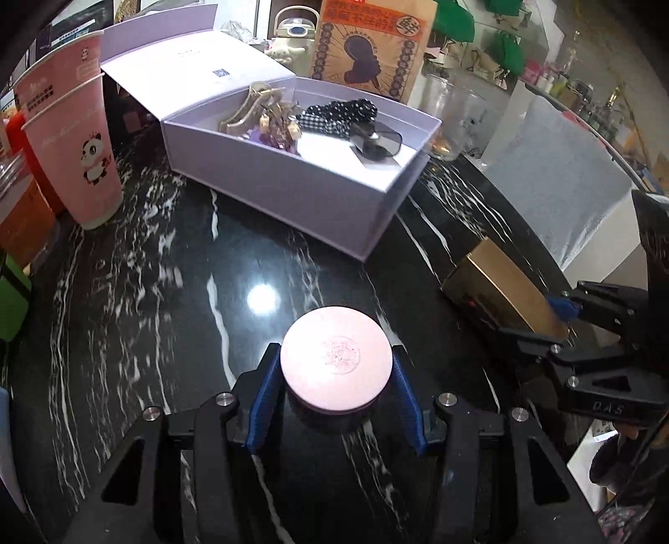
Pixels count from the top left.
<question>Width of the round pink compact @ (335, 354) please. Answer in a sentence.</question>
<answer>The span of the round pink compact @ (335, 354) from edge to edge is 4.7 cm.</answer>
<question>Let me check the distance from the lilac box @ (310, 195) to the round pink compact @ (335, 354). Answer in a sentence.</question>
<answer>A string stretched from the lilac box @ (310, 195) to the round pink compact @ (335, 354) would measure 10.3 cm.</answer>
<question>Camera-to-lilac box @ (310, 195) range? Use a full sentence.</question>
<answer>The distance between the camera and the lilac box @ (310, 195) comes out to 15.8 cm.</answer>
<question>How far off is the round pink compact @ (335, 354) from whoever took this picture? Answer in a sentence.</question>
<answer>In this image, the depth of the round pink compact @ (335, 354) is roughly 10.5 cm.</answer>
